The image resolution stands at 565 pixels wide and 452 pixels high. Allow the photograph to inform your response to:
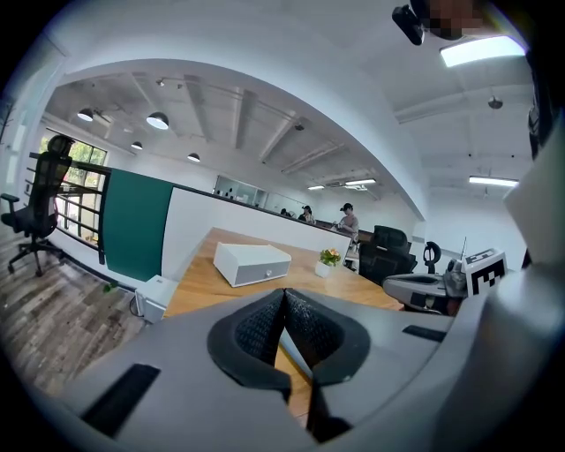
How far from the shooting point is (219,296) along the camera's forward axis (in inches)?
11.05

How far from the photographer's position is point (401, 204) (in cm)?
352.7

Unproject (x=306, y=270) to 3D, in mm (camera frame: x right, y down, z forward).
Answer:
(123, 236, 656)

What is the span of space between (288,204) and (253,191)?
1.533m

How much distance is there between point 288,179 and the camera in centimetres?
562.6

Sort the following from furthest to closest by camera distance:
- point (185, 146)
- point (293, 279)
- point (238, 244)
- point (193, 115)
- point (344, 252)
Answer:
point (185, 146), point (193, 115), point (344, 252), point (238, 244), point (293, 279)

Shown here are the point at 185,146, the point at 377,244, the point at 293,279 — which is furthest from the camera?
the point at 185,146

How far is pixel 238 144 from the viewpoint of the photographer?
487.0 centimetres

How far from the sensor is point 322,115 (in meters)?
1.206

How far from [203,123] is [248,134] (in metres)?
1.625

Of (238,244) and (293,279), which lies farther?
(238,244)

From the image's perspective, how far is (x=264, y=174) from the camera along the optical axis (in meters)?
5.394

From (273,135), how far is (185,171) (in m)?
3.546

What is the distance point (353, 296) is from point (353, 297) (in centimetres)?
1.9

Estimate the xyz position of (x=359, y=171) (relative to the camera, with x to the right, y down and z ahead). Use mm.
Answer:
(2681, -1839, 4112)

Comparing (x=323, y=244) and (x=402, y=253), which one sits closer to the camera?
(x=402, y=253)

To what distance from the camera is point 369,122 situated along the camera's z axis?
146.8cm

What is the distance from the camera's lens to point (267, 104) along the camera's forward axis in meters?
2.574

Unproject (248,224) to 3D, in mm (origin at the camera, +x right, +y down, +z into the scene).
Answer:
(-270, 2, 1034)

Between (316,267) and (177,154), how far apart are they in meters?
6.164

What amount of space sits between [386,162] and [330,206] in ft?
12.564

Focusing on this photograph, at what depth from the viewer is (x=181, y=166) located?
165.00 inches

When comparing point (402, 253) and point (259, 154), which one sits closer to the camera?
point (402, 253)
